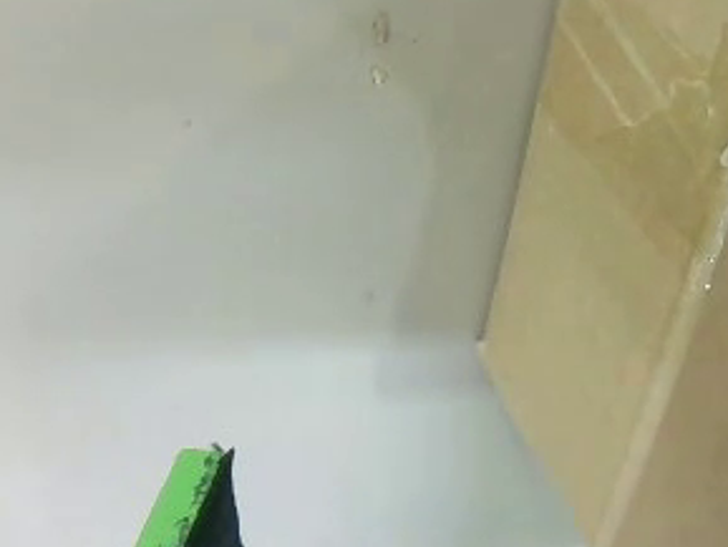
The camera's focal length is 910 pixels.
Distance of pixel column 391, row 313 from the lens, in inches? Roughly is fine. Its depth is about 12 in.
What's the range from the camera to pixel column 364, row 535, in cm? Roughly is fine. Close to 36 cm.
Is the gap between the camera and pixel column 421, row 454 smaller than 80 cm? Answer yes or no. Yes
